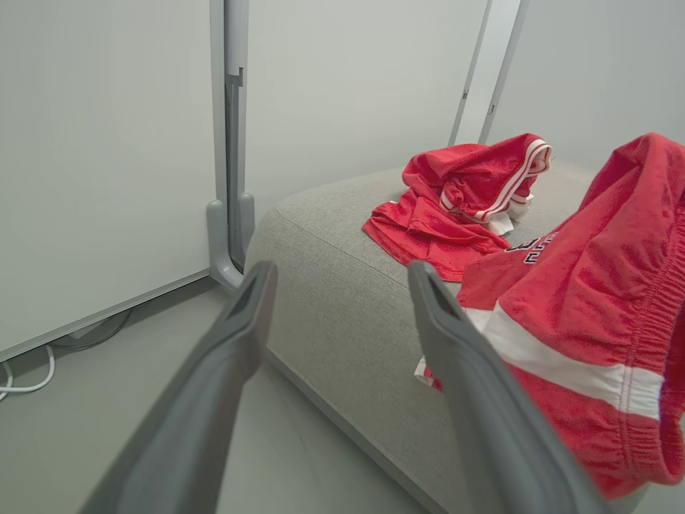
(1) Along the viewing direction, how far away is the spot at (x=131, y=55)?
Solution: Approximately 20.1 inches.
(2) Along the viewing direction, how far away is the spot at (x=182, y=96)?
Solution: Approximately 23.5 inches.
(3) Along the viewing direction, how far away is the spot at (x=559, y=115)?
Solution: Approximately 44.6 inches.
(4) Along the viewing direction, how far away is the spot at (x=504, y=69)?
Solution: Approximately 47.6 inches.
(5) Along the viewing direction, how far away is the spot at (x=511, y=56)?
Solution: Approximately 46.3 inches.
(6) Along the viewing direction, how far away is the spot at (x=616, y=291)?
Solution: Approximately 6.5 inches.
